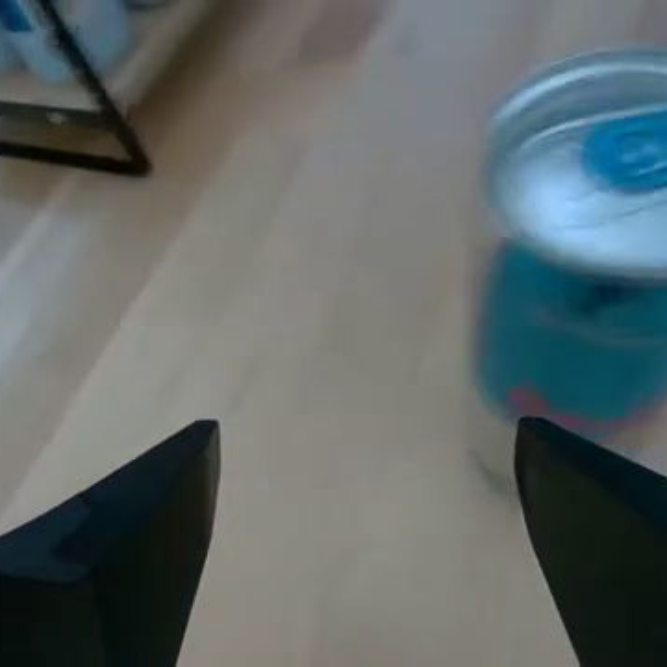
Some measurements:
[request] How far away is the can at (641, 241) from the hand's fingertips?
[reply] approx 0.060 metres
